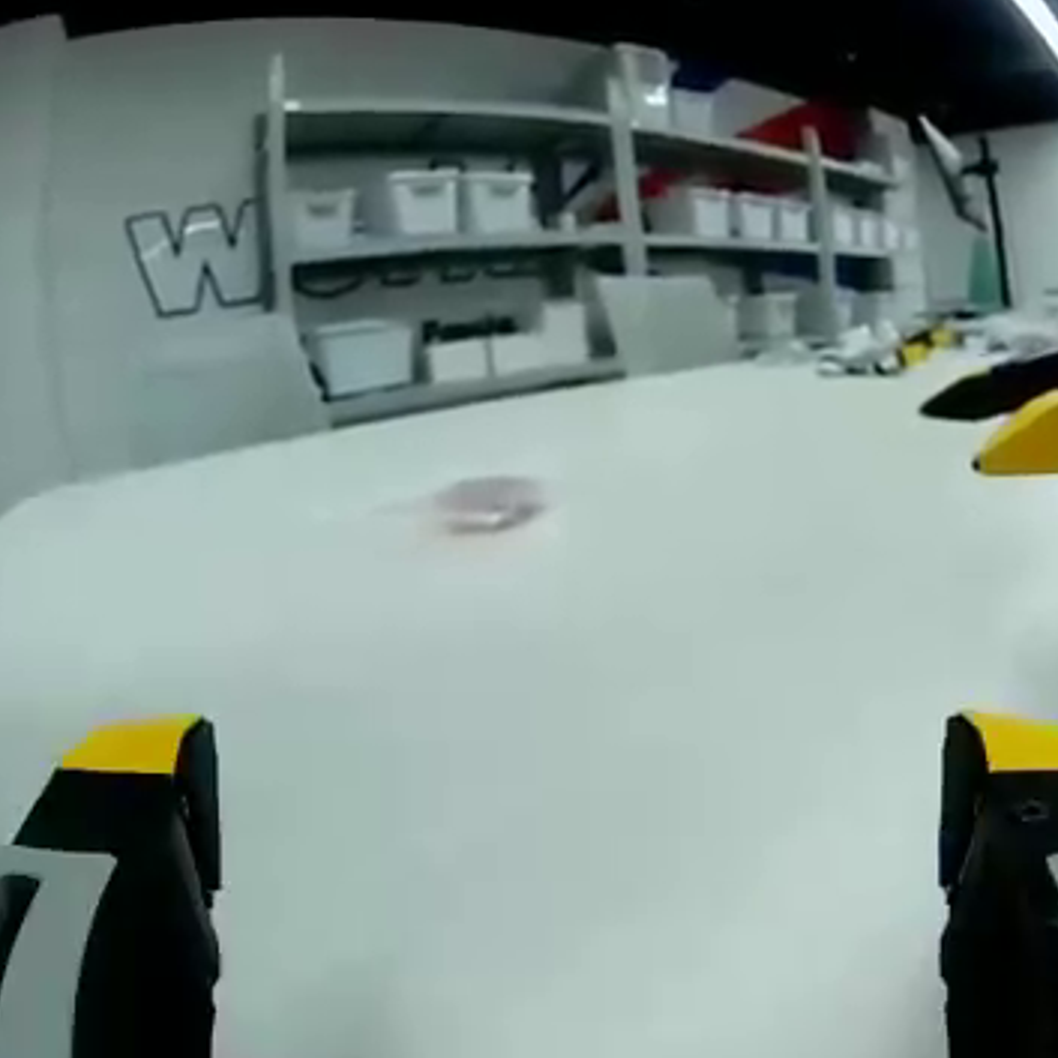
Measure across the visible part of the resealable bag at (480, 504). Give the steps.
Actual size ≈ 8.0 cm
Edge pixels: (436, 509), (543, 499)
Apparent size = √((543 - 436)² + (509 - 499)²) = 107 px
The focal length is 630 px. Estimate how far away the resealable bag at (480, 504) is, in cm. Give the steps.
Distance = focal length · actual size / apparent size = 630 · 8.0 / 107 = 47.1 cm
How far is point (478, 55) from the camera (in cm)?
247.1
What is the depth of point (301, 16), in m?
1.913
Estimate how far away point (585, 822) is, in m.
0.146
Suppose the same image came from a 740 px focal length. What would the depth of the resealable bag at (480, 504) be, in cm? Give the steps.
Distance = focal length · actual size / apparent size = 740 · 8.0 / 107 = 55.3 cm
